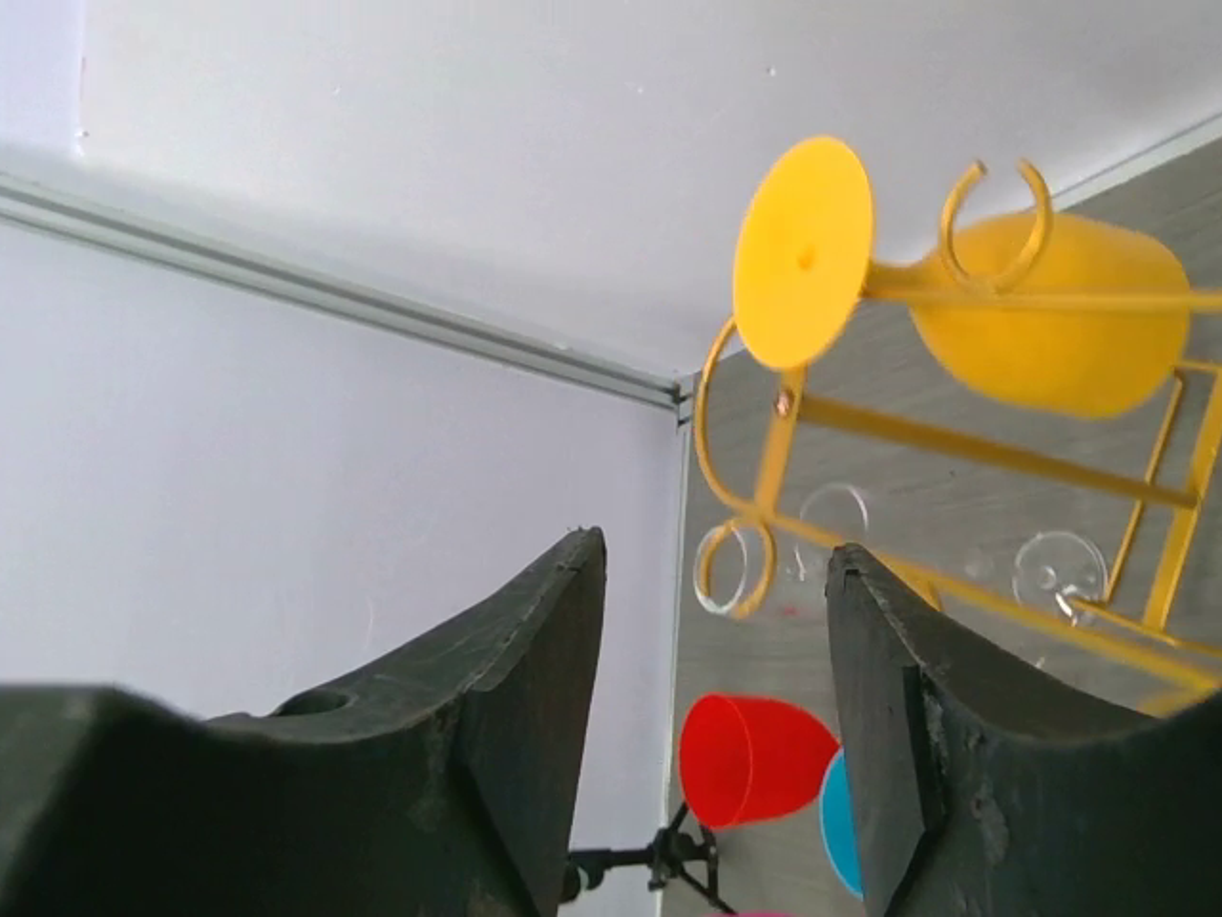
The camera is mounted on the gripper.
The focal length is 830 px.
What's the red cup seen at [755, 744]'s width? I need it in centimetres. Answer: 10.3 centimetres
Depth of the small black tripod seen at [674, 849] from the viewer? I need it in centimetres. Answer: 72.4 centimetres
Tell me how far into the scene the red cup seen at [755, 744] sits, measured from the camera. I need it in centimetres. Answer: 51.3 centimetres
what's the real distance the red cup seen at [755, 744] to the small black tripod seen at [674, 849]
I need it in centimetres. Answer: 27.5 centimetres
